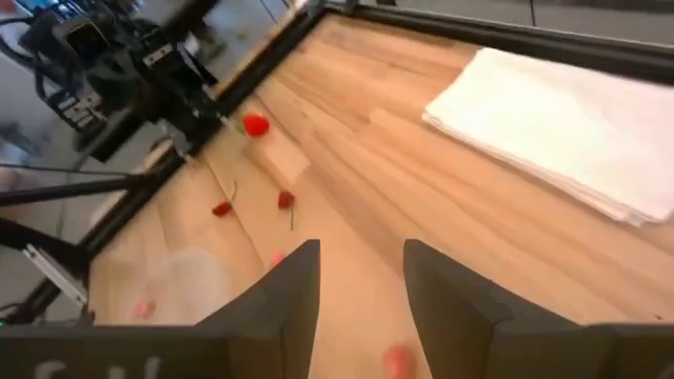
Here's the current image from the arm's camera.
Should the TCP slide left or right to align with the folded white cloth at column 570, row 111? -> right
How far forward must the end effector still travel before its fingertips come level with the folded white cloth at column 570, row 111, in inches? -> 8.5
